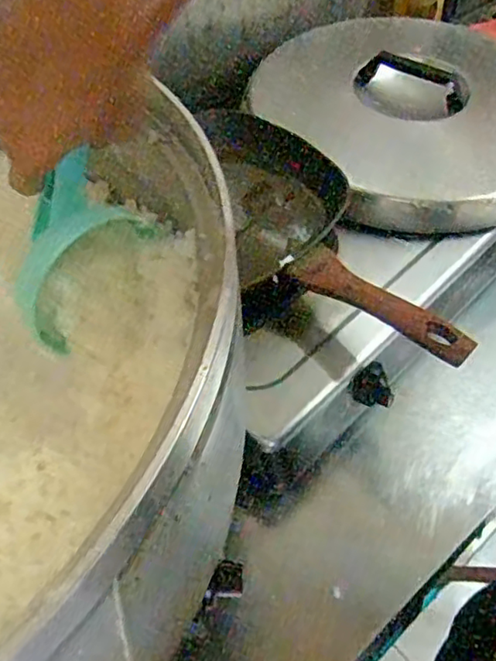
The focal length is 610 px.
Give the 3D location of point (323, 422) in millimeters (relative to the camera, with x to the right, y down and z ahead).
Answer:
(84, 92, 630)

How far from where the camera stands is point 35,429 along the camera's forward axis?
38.8 centimetres

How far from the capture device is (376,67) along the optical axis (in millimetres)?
741

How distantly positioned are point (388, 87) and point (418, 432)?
433 millimetres

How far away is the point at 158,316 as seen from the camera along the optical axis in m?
0.37

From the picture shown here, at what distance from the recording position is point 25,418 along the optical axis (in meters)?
0.40

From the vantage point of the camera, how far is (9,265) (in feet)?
1.58

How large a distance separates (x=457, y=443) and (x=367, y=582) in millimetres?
181

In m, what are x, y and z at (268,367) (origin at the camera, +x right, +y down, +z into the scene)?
(0.025, 0.033, 0.603)

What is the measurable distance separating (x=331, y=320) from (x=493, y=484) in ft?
0.81

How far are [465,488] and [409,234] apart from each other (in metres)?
0.28

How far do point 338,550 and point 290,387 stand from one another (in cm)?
17.2

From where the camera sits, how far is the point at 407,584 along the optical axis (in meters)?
0.58

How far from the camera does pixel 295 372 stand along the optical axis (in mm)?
585

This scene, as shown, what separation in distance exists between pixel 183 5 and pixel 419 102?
1.078ft

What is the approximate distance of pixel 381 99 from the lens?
0.77 metres

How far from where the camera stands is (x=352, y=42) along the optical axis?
0.85 m

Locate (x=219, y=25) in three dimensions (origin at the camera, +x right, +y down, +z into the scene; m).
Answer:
(-0.032, -0.416, 0.810)
